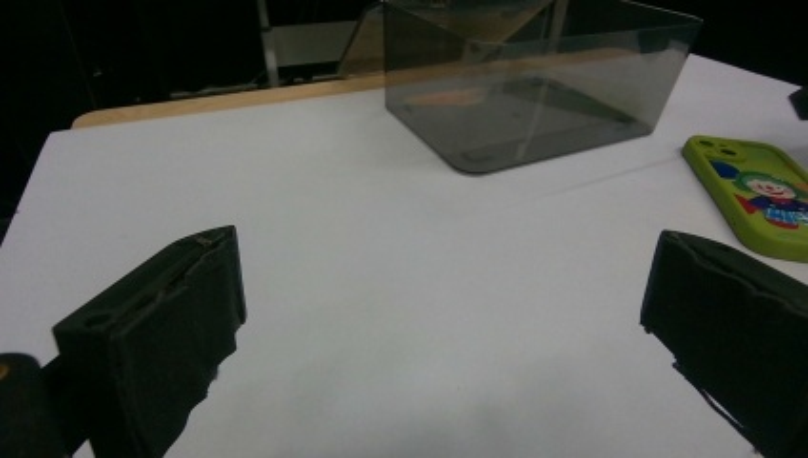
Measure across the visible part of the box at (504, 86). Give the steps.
Real size ≈ 25.7 cm
Endpoints: (385, 86), (673, 86)
Size in the image = 673 - 385 = 288 px
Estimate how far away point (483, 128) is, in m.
0.30
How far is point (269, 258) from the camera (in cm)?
24.5
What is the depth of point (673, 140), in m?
0.39
